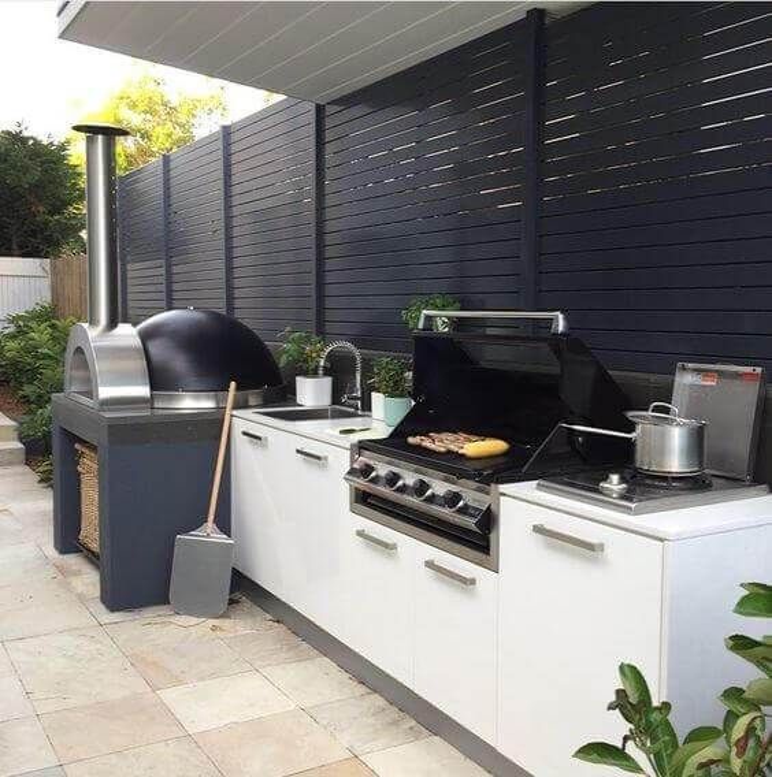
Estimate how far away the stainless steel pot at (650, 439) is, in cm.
243.4
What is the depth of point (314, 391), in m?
4.71
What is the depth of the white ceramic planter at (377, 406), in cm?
410.2
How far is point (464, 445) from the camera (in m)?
3.12
